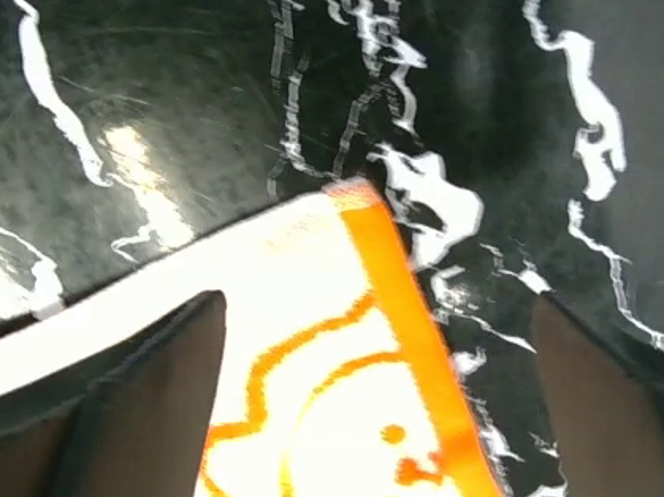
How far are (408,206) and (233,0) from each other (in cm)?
7.6

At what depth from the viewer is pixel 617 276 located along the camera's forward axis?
0.20 metres

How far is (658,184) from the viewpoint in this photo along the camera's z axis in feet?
0.60

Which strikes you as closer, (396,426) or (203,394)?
(203,394)

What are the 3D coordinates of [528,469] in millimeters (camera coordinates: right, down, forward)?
(76, 85, 236)

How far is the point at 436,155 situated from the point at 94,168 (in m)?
0.10

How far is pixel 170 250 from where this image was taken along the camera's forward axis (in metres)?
0.20

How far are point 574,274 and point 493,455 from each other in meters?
0.08

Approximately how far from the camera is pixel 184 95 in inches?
6.90

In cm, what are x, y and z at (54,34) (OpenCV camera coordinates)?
(-7.4, -5.7, 16.9)

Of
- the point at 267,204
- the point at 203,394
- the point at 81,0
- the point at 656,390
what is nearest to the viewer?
the point at 656,390

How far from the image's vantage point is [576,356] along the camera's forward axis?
116mm

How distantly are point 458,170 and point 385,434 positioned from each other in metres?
0.10

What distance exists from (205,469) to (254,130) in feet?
0.42

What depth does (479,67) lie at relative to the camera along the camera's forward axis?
0.556 feet

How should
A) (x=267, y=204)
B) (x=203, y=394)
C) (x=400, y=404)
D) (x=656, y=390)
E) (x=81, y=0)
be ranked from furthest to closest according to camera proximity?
(x=400, y=404)
(x=267, y=204)
(x=81, y=0)
(x=203, y=394)
(x=656, y=390)

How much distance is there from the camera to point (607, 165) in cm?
18.1

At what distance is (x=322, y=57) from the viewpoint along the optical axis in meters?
0.17

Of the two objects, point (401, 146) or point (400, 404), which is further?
point (400, 404)

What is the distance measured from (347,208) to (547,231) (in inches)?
2.51

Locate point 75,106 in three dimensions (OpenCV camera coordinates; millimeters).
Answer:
(-71, -40, 177)

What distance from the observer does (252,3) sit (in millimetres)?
164

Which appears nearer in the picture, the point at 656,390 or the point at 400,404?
the point at 656,390
